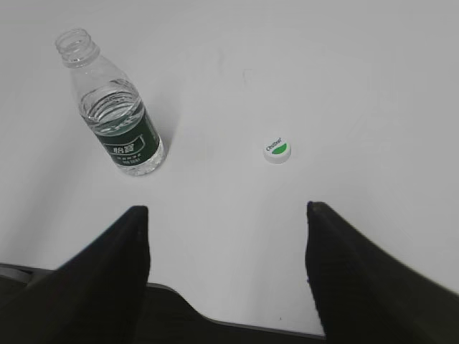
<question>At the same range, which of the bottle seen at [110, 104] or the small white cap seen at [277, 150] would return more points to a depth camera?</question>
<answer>the bottle</answer>
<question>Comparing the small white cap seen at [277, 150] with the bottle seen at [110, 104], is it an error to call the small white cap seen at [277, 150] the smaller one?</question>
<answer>no</answer>
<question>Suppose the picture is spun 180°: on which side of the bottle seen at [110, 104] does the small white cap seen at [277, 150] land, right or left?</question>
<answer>left</answer>
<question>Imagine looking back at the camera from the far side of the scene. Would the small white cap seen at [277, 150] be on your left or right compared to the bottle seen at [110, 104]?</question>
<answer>left</answer>
